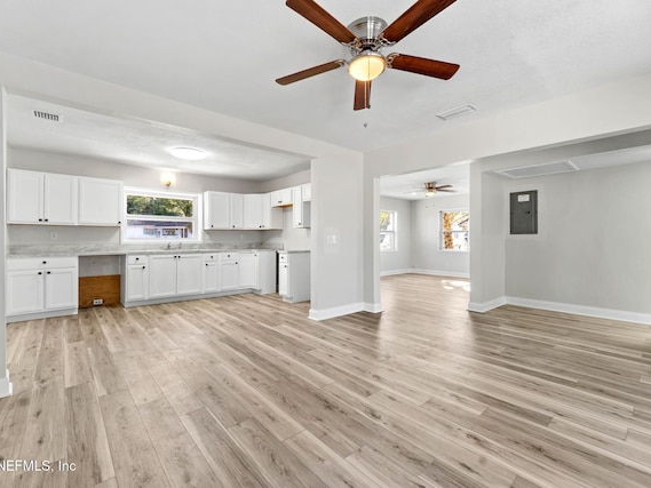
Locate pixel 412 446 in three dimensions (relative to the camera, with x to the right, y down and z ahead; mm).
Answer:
(496, 1162, 1774)

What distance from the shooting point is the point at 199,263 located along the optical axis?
595cm

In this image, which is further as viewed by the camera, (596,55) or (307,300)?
(307,300)

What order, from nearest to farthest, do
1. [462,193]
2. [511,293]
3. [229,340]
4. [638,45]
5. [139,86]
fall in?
1. [638,45]
2. [139,86]
3. [229,340]
4. [511,293]
5. [462,193]

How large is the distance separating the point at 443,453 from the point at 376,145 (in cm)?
396

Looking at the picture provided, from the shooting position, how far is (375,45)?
2.01 metres

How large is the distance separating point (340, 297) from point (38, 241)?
508cm

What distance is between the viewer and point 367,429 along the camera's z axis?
75.8 inches

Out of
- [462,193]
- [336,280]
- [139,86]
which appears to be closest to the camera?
[139,86]

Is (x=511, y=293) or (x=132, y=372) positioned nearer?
(x=132, y=372)

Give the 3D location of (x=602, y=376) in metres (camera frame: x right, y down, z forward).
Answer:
(2.38, 1.15, 2.72)

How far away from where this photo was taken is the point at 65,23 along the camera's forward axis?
77.7 inches

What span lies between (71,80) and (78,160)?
348cm

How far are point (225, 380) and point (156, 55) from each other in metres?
2.67

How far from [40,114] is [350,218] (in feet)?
13.7

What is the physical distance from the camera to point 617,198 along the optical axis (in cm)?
474

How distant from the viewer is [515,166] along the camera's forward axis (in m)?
4.78

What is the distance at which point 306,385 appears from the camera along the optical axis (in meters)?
2.48

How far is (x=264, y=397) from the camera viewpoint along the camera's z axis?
2292 millimetres

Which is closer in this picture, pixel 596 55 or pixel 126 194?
pixel 596 55

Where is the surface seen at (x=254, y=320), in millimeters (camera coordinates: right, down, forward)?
(-1048, 1129, 4471)

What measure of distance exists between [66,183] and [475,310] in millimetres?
6985

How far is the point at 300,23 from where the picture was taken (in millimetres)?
2018
